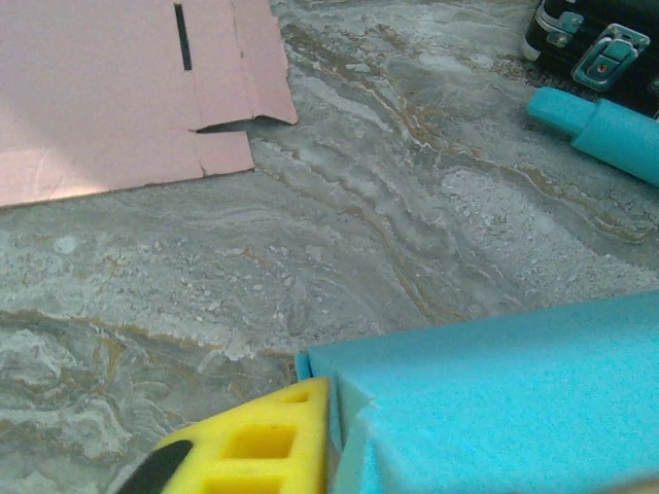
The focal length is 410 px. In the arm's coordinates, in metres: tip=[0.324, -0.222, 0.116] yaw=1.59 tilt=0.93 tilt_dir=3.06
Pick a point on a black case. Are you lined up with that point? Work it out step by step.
Black case: at (598, 41)
Spot straight below the gripper: (310, 425)
Offset right in the image: about 0.169 m
Offset up in the image: about 0.221 m
Image right, in the arm's axes = (cos(yaw), sin(yaw)) = (cos(1.59), sin(1.59)) = (-0.019, 1.000)
Image up, in the arm's axes = (-sin(yaw), cos(yaw)) = (-1.000, -0.019)
Move = offset right * image right + offset up * image up = 0.169 * (-0.019, 1.000) + 0.221 * (-1.000, -0.019) = (-0.224, 0.165) m
Goal = tip + move = (0.324, -0.222) + (-0.224, 0.165) = (0.100, -0.057) m
Distance to move = sqrt((-0.224)^2 + 0.165^2) = 0.278 m
Lined up (within 0.02 m)? 0.278 >= 0.02, so no
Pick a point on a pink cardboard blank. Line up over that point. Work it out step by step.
Pink cardboard blank: at (104, 108)
Spot straight below the gripper: (310, 425)
Offset right in the image: about -0.122 m
Offset up in the image: about 0.159 m
Image right, in the arm's axes = (cos(yaw), sin(yaw)) = (cos(1.59), sin(1.59)) = (-0.019, 1.000)
Image up, in the arm's axes = (-sin(yaw), cos(yaw)) = (-1.000, -0.019)
Move = offset right * image right + offset up * image up = -0.122 * (-0.019, 1.000) + 0.159 * (-1.000, -0.019) = (-0.157, -0.125) m
Goal = tip + move = (0.324, -0.222) + (-0.157, -0.125) = (0.167, -0.347) m
Distance to move = sqrt((-0.157)^2 + (-0.125)^2) = 0.201 m
Lined up before moving (within 0.02 m)? 0.201 >= 0.02, so no
